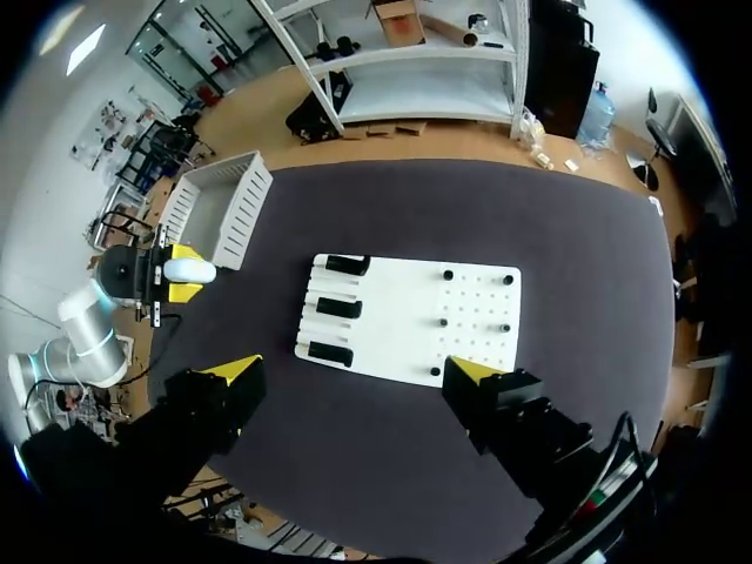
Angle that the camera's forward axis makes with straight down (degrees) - 22 degrees
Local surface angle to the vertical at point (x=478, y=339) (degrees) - 90 degrees
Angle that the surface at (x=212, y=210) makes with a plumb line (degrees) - 90 degrees
